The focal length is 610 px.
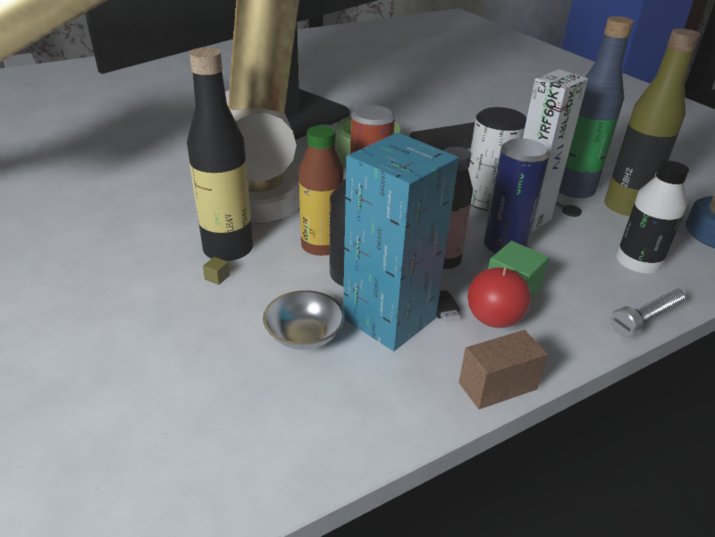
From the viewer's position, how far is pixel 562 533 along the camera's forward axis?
131.8 cm

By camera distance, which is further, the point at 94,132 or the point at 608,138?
the point at 94,132

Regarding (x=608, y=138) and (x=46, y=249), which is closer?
(x=46, y=249)

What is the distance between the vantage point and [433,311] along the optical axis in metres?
0.630

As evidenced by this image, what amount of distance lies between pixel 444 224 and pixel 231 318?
0.789ft

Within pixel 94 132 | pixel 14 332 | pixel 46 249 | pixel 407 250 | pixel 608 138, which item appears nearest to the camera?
pixel 407 250

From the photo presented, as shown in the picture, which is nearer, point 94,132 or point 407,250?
point 407,250

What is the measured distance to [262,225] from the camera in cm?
77.5

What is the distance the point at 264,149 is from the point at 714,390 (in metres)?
1.509

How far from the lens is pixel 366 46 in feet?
4.493

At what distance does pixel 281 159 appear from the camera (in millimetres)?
739

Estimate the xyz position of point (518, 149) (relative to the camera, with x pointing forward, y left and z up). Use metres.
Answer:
(0.666, -0.176, 0.129)

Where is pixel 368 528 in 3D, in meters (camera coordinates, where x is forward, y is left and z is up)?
(1.315, -0.024, -0.559)

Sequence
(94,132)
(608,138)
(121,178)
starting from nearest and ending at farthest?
(608,138)
(121,178)
(94,132)

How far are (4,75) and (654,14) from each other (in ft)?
5.583

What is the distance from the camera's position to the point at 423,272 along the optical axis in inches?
22.58

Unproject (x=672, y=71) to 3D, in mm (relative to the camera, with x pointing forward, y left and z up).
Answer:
(718, -370, 231)

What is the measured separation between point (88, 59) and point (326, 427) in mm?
1050

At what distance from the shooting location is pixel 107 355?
586 millimetres

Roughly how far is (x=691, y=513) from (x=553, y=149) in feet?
3.537

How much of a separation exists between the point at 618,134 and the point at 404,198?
0.685 meters

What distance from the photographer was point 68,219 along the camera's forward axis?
77.2cm

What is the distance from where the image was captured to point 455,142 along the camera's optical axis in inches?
38.02
